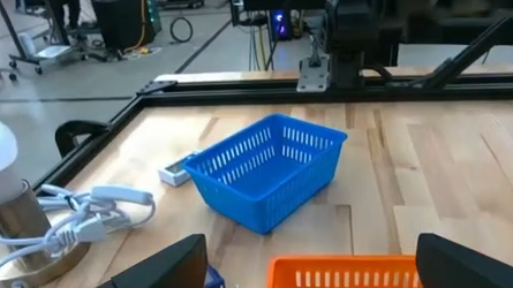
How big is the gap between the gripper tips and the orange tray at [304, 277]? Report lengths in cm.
16.5
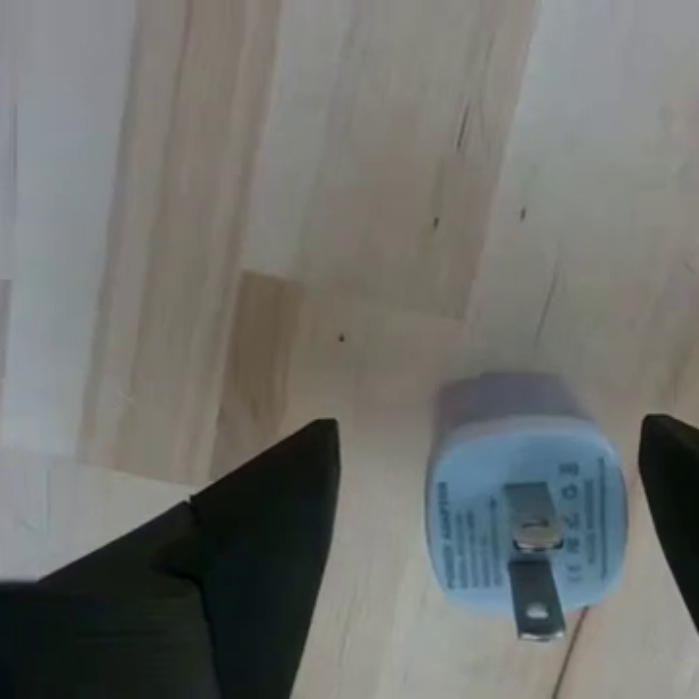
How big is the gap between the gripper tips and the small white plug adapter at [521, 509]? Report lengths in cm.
1.5
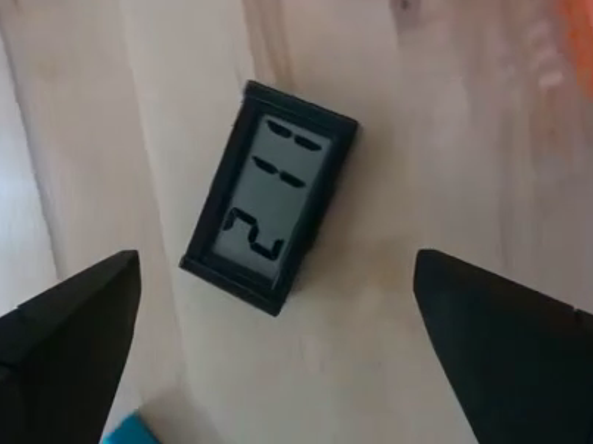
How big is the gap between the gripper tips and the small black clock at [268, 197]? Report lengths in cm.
3.5
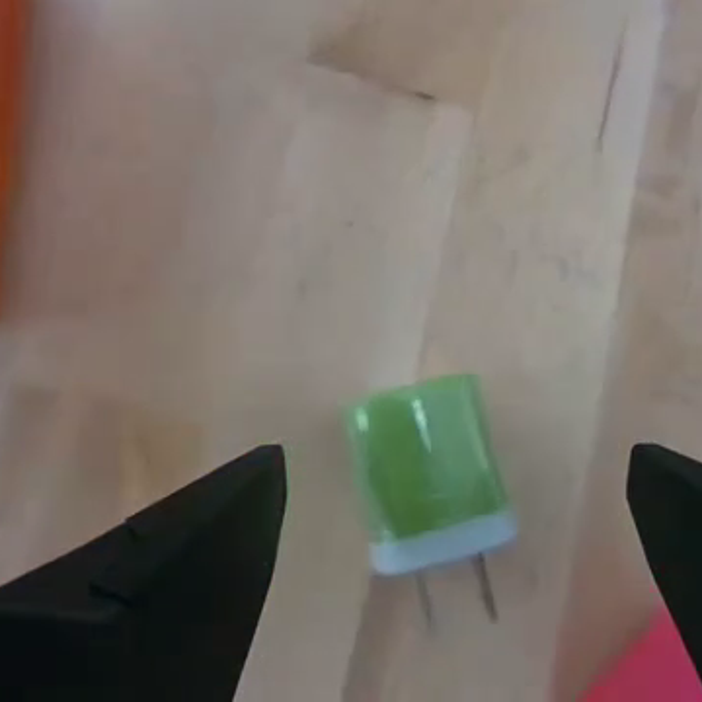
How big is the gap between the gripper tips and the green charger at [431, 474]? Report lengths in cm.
0.9
